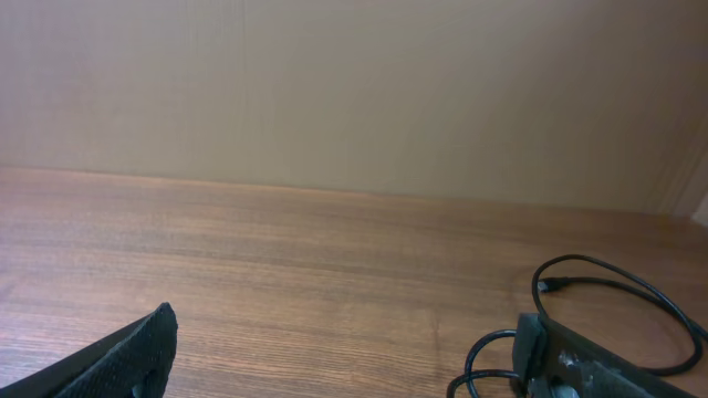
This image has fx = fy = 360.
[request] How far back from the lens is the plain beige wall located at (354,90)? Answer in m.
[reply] About 0.566 meters from the camera.
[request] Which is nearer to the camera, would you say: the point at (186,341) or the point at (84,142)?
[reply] The closer one is the point at (186,341).
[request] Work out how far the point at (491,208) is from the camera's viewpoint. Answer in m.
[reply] The point at (491,208) sits about 0.596 meters away.
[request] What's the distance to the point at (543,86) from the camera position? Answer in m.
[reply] 0.544 meters or so.
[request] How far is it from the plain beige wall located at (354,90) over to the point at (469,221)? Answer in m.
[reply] They're about 0.273 meters apart.
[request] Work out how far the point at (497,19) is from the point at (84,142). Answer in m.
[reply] The distance is about 0.718 meters.
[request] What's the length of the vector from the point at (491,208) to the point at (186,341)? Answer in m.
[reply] 0.485 meters or so.
